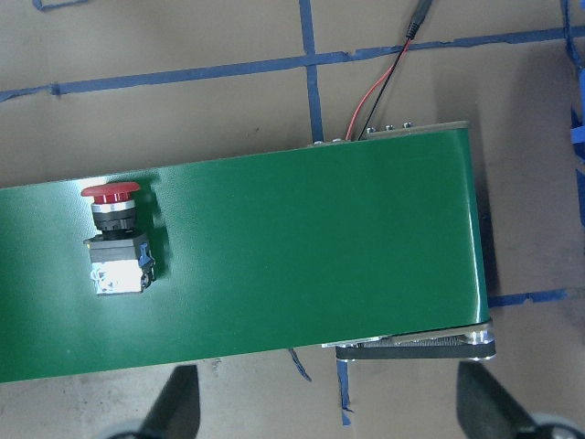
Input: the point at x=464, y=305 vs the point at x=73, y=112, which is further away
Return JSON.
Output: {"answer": "point at x=73, y=112"}
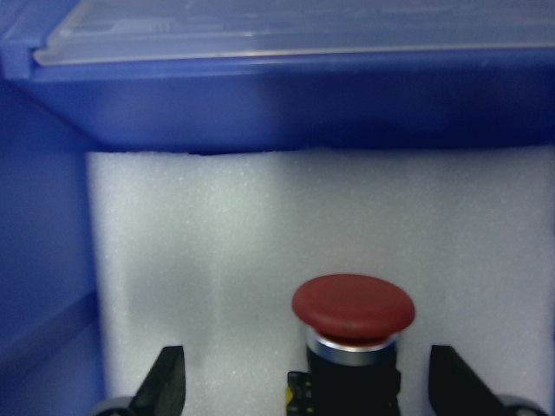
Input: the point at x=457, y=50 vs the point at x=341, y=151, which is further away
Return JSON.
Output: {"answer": "point at x=341, y=151"}
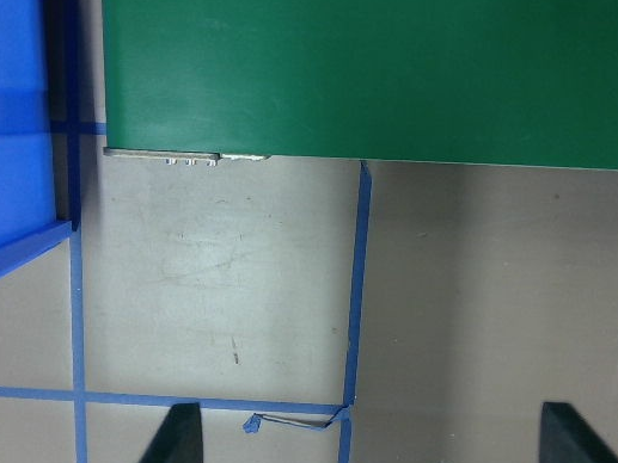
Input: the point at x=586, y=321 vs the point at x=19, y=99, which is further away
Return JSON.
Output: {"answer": "point at x=586, y=321"}
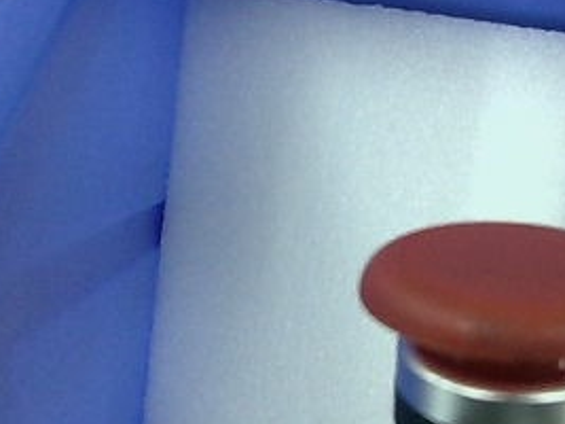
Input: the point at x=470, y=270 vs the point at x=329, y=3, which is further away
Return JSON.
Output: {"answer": "point at x=329, y=3"}
